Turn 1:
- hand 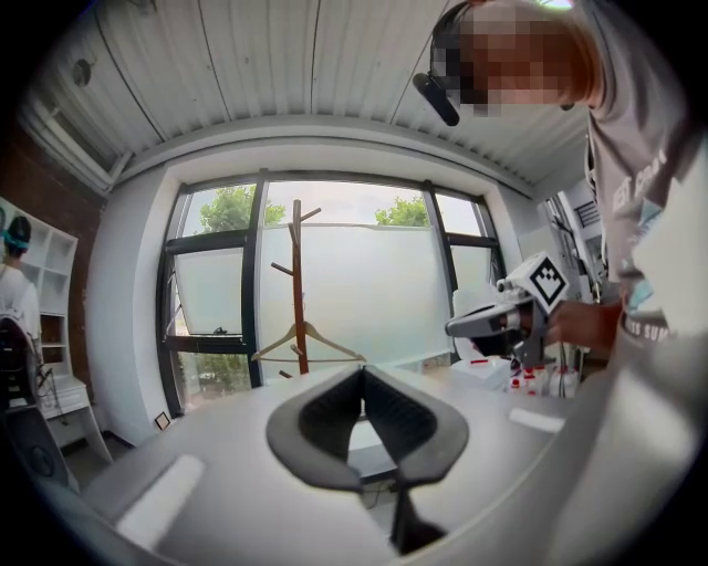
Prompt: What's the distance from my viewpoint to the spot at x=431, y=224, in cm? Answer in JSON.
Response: {"result_cm": 159}

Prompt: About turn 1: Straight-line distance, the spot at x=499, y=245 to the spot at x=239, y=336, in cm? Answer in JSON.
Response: {"result_cm": 284}

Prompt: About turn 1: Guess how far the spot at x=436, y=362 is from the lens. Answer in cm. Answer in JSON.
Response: {"result_cm": 140}

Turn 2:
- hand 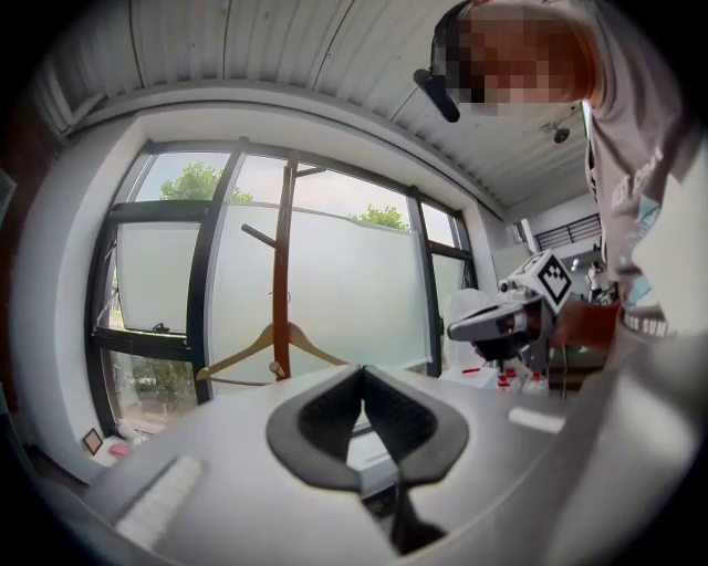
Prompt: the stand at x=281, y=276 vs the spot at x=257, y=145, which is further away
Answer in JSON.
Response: {"result": "spot at x=257, y=145"}

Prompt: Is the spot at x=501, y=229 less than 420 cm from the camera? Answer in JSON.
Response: {"result": true}

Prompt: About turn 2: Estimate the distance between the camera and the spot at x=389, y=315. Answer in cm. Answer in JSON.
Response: {"result_cm": 131}

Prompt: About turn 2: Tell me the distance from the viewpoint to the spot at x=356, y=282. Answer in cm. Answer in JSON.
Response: {"result_cm": 123}

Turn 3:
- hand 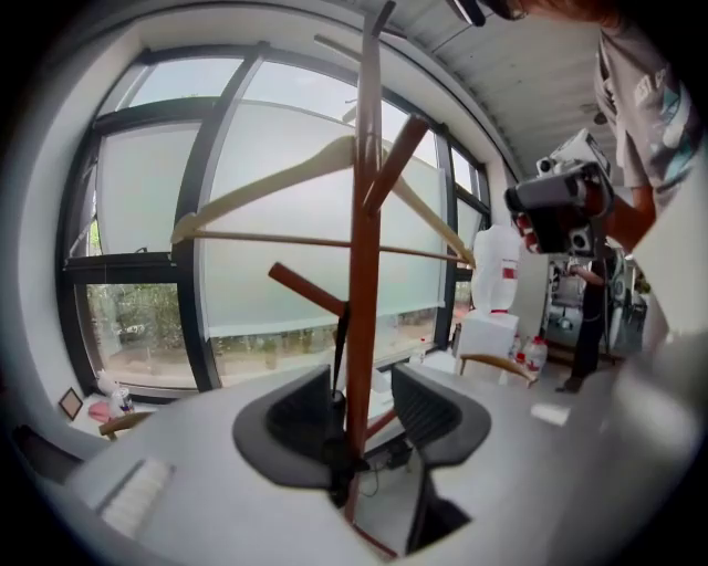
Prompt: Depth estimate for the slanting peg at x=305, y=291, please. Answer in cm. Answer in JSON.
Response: {"result_cm": 15}

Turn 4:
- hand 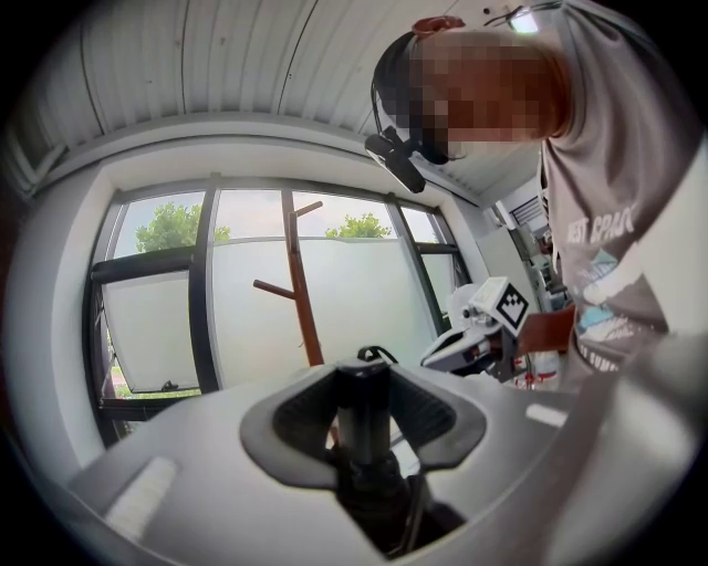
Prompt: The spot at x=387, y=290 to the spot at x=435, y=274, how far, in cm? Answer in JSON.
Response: {"result_cm": 77}

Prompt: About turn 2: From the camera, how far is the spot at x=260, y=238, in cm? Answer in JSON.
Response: {"result_cm": 35}

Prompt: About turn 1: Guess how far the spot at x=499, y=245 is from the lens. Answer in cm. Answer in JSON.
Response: {"result_cm": 168}

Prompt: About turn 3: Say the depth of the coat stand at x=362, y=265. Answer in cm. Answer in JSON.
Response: {"result_cm": 17}

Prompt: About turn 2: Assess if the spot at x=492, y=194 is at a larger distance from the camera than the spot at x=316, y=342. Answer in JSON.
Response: {"result": true}

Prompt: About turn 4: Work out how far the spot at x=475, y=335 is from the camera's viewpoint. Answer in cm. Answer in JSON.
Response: {"result_cm": 21}

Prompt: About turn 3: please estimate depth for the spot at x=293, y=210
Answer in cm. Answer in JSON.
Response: {"result_cm": 78}

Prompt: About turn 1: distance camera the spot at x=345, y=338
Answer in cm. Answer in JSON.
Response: {"result_cm": 127}

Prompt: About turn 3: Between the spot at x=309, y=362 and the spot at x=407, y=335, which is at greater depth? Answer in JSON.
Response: {"result": "spot at x=407, y=335"}

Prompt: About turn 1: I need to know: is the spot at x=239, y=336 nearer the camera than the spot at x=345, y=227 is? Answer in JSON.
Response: {"result": true}

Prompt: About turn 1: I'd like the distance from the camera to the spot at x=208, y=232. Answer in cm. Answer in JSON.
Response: {"result_cm": 123}

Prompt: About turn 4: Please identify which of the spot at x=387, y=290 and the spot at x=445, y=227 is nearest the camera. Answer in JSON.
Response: {"result": "spot at x=387, y=290"}

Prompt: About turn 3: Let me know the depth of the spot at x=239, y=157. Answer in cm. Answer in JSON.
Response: {"result_cm": 62}

